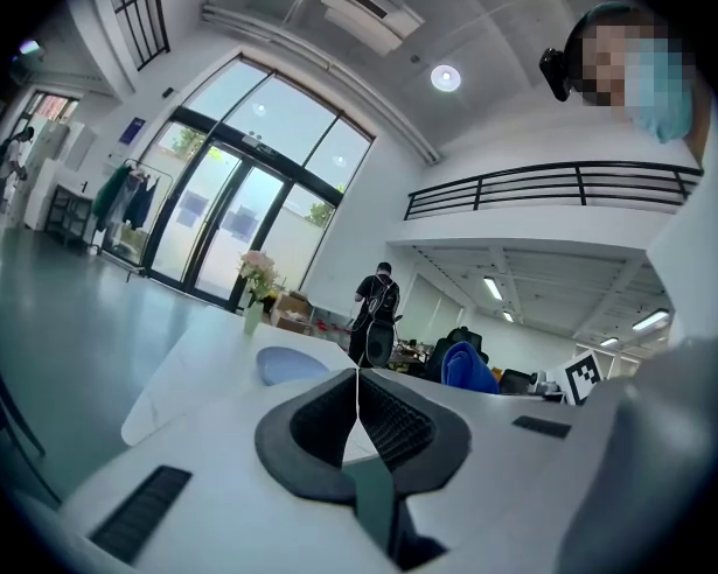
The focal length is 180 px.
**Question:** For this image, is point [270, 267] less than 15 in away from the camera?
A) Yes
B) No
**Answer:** B

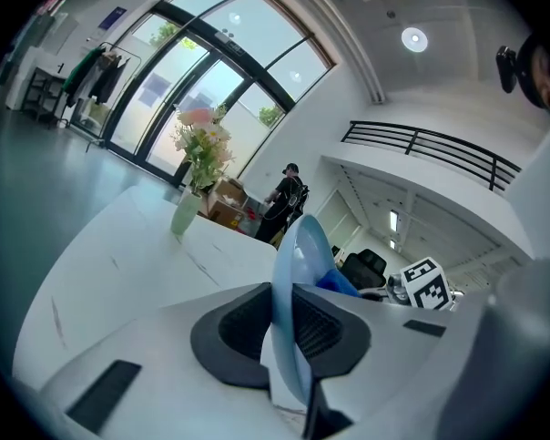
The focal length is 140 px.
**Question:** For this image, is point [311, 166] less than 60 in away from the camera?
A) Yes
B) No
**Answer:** B

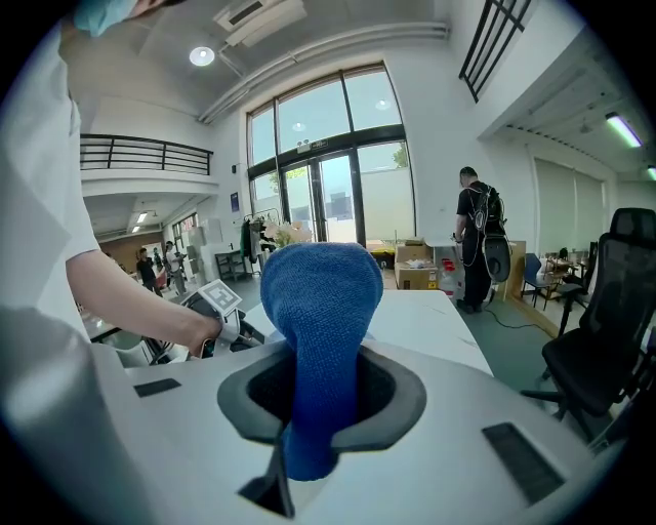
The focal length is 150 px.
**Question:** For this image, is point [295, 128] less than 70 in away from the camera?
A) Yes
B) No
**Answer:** B

